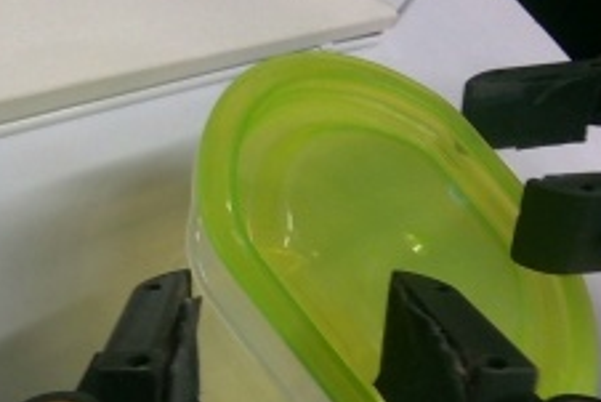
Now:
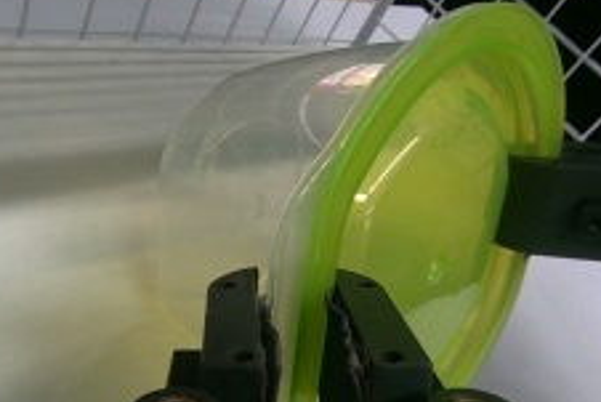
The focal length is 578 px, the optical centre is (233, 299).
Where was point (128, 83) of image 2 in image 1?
out of view
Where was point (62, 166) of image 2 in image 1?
out of view
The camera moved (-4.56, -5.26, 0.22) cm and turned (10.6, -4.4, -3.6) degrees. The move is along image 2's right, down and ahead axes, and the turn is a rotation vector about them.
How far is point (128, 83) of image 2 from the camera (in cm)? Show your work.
Match in image 1: out of view, so can't triangulate
Depth ≈ 22.1 cm
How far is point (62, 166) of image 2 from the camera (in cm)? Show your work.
Match in image 1: out of view, so can't triangulate
Depth ≈ 18.0 cm
